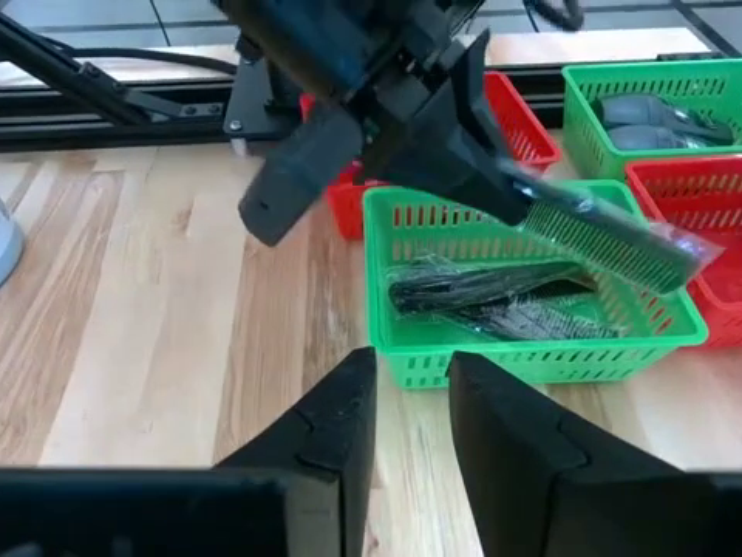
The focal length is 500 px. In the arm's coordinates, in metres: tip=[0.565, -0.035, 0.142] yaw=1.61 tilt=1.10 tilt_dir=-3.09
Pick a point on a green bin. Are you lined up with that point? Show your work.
Green bin: pixel (418, 225)
Spot straight below the gripper: (397, 553)
Gap right in the image ≈ 0.019 m
Gap up in the image ≈ 0.170 m
Image right, in the arm's axes = (cos(yaw), sin(yaw)) = (cos(1.61), sin(1.61)) = (-0.039, 0.999)
Image up, in the arm's axes = (-sin(yaw), cos(yaw)) = (-0.999, -0.039)
Move = gap right · image right + gap up · image up = 0.019 · (-0.039, 0.999) + 0.170 · (-0.999, -0.039) = (-0.171, 0.012) m
Target = tip + move = (0.565, -0.035) + (-0.171, 0.012) = (0.394, -0.023) m
Length of the move = √((-0.171)² + 0.012²) = 0.171 m
Lined up (within 0.02 m)? 0.171 ≥ 0.02, so no
